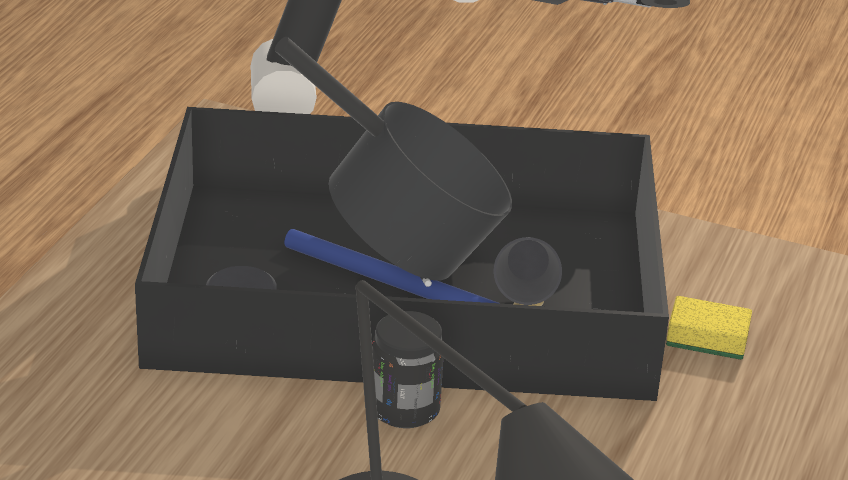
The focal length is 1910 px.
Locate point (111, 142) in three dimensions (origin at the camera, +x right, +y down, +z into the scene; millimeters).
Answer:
(-721, -225, 4401)

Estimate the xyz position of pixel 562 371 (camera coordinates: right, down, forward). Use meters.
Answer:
(0.159, 0.150, 2.184)

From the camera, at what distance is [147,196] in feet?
8.244

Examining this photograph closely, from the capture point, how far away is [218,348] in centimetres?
218.7

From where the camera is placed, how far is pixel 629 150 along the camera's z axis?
247.4 cm

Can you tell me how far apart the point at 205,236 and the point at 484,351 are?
1.494 ft

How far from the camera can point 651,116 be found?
461.3 cm

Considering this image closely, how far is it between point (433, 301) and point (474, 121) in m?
2.443

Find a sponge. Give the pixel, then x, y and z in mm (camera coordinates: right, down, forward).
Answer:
[709,327], at (339, 104, 2266)

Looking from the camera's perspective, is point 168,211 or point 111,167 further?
point 111,167

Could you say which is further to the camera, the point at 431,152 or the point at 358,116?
the point at 431,152

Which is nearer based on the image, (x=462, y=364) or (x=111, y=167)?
(x=462, y=364)

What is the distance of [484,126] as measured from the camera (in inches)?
97.09

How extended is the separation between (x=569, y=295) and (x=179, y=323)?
1.635ft

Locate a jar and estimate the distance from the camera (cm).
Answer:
(406, 373), 209.0 cm

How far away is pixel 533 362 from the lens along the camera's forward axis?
7.148ft

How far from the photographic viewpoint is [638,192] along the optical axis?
8.211 feet

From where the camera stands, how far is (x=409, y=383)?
2.097 metres

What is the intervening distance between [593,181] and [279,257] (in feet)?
1.403
